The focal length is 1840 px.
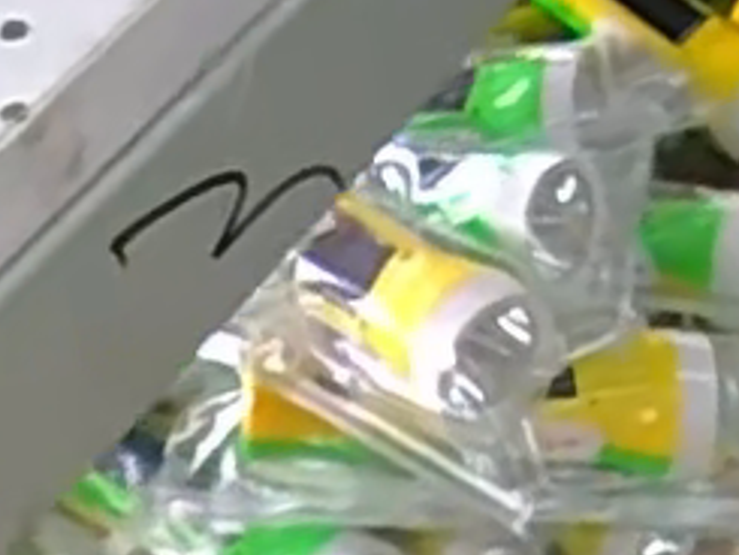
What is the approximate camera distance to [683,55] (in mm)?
803

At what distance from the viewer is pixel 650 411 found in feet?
2.158

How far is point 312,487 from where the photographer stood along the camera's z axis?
653 millimetres

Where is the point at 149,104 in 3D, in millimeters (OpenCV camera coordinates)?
(-26, -21, 225)

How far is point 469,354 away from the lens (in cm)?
60.0

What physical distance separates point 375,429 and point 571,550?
0.145m

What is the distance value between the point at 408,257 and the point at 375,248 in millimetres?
14

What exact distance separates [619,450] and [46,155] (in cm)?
45.8

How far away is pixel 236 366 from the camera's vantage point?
64.8cm

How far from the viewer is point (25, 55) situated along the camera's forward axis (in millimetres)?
217

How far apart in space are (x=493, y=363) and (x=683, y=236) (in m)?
0.161

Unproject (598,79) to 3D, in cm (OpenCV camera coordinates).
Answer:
(9.9, -8.6, 79.2)

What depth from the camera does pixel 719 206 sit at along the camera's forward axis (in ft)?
2.357

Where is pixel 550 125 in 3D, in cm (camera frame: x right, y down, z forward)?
(7.2, -6.1, 73.3)

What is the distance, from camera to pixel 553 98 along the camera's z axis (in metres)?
0.735

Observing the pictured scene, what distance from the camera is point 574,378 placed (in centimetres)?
65.5
